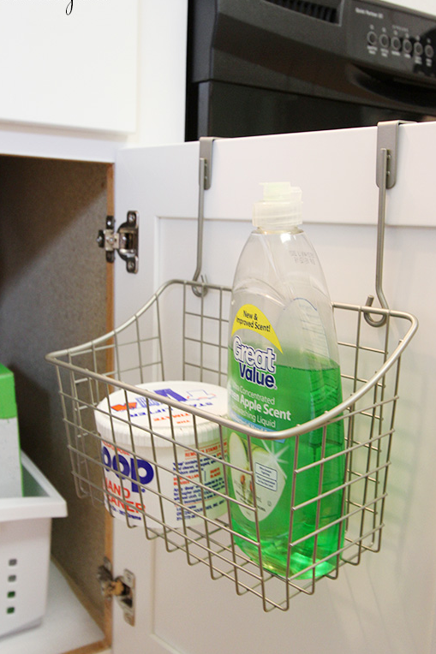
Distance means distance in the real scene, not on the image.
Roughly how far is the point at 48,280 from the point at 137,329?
0.39 m

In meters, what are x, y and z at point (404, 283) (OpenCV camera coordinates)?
(0.14, -0.03, 0.48)

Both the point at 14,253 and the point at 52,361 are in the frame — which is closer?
the point at 52,361

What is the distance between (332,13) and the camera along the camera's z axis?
0.76m

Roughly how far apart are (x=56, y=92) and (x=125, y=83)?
8 cm

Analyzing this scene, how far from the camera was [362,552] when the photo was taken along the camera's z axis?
511 millimetres

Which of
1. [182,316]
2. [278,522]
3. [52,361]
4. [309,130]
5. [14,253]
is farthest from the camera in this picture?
[14,253]

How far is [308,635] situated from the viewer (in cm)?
58

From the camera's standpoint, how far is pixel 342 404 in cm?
40

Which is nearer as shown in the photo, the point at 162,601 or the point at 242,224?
the point at 242,224

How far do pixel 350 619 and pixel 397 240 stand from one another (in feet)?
1.06

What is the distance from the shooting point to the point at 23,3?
641 mm

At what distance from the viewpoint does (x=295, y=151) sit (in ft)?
1.78

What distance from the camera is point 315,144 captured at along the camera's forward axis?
53 centimetres

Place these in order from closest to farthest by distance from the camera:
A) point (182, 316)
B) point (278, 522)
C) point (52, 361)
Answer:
point (278, 522)
point (52, 361)
point (182, 316)

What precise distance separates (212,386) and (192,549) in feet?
0.68

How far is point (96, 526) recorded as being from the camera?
95 cm

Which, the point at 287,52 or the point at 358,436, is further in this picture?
the point at 287,52

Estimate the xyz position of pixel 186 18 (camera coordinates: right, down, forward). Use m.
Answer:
(-0.04, -0.37, 0.76)

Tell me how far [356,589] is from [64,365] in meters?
0.31

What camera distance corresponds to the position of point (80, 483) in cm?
97

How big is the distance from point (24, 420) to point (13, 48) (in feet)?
2.52

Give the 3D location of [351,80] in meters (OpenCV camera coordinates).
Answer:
(0.17, -0.31, 0.80)
